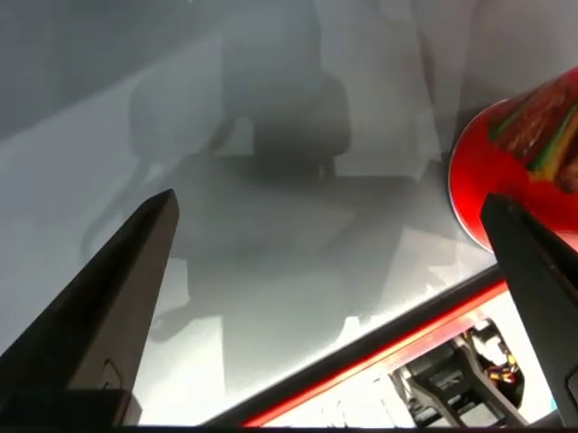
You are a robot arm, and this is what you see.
range to point (x=186, y=379):
16 cm
camera distance difference point (x=434, y=391) vs point (x=484, y=295):
72 cm
point (x=118, y=285) camera depth:
9 cm
3D distance between point (x=543, y=53) and point (x=186, y=379):
20 cm
point (x=543, y=53) range from camera:
16 cm
